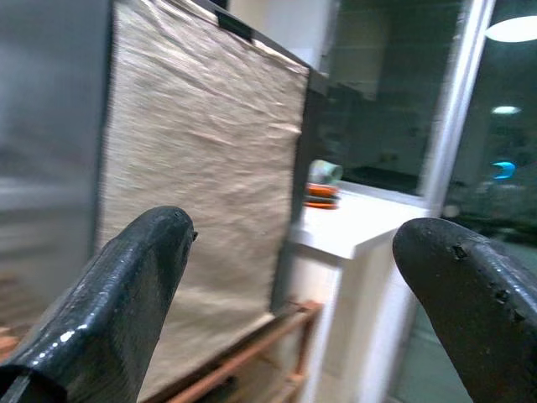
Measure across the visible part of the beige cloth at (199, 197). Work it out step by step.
Actual size ~ 42.8 cm
Endpoints: (186, 373), (213, 16)
Size in pixels = sqrt((213 - 186)**2 + (373 - 16)**2) = 358 px
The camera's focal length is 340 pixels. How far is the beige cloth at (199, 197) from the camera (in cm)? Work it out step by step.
Depth = focal length * actual size / size in pixels = 340 * 42.8 / 358 = 40.6 cm
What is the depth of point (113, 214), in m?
0.322
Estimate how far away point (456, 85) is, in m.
1.006
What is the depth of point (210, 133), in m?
0.385
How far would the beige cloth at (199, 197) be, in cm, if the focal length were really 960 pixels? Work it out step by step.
Depth = focal length * actual size / size in pixels = 960 * 42.8 / 358 = 114.8 cm
